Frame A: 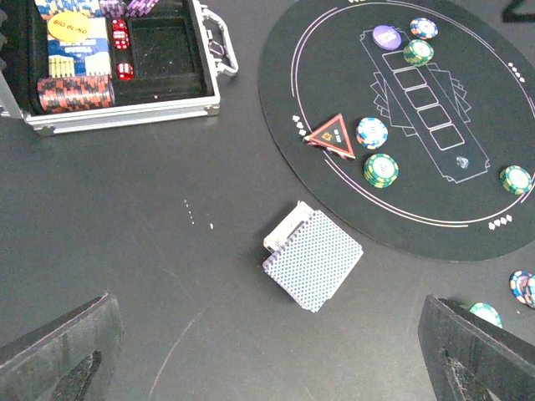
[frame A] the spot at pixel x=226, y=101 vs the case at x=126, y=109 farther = the spot at pixel x=226, y=101
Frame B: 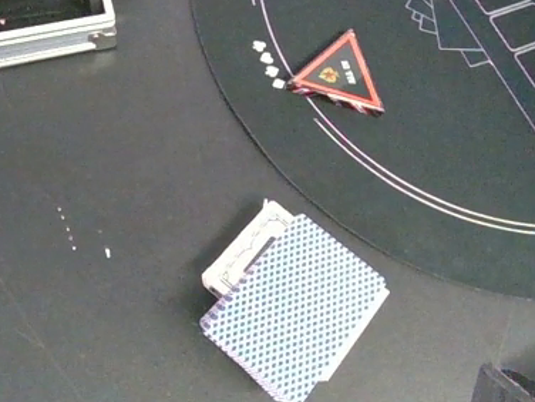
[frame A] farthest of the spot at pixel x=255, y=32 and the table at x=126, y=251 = the spot at pixel x=255, y=32
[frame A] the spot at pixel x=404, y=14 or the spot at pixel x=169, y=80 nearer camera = the spot at pixel x=169, y=80
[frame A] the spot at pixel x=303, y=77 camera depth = 458 mm
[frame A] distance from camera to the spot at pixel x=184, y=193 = 372 mm
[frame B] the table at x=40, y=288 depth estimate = 318 mm
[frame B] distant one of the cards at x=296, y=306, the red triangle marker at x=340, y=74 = the red triangle marker
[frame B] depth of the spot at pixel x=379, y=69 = 413 mm
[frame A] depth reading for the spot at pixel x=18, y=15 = 370 mm
